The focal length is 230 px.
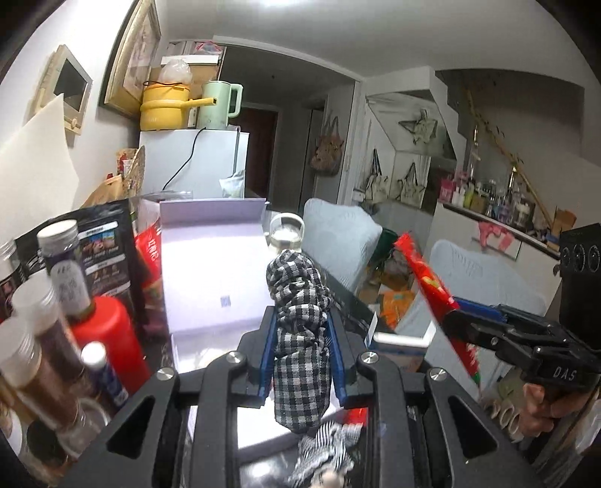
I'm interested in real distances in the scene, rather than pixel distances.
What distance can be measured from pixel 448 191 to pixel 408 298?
91.2 cm

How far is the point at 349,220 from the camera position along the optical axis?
0.838 meters

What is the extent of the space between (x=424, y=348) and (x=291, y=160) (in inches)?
138.06

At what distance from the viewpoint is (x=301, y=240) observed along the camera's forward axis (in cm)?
62.2

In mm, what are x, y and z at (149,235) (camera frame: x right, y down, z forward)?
(-370, -46, 482)

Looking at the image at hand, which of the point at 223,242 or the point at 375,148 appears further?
the point at 375,148

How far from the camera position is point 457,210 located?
1448 millimetres

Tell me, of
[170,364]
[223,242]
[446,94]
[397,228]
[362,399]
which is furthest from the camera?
[397,228]

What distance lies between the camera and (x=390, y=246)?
85.51 inches

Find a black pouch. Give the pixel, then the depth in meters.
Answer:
[101, 255], 0.260 meters

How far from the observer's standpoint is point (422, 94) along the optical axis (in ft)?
4.152

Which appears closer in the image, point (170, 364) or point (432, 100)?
point (170, 364)

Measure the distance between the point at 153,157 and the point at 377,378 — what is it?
1.077m

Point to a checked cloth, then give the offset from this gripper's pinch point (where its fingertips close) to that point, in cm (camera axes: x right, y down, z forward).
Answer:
(301,330), offset (0.1, 0.0, -3.2)

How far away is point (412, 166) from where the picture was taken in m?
2.327

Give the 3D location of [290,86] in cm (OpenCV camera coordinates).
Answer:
(-11.0, -205.5, 230.2)

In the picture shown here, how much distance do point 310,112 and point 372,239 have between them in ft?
9.849

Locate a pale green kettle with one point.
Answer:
[220, 105]

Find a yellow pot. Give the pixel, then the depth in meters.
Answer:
[165, 105], 0.680 meters

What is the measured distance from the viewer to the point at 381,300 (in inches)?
61.41

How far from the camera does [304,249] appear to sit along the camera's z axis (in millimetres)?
971
